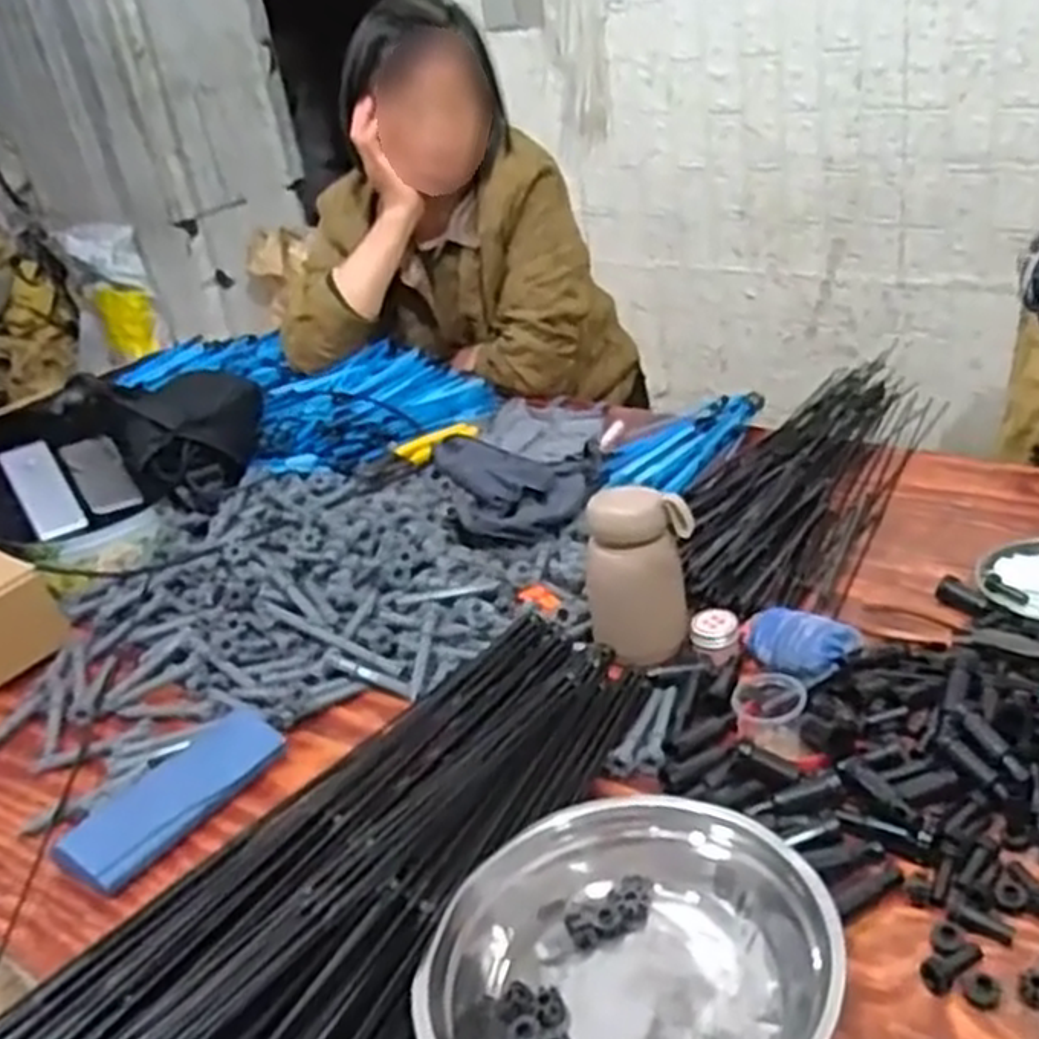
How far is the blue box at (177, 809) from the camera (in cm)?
75.8
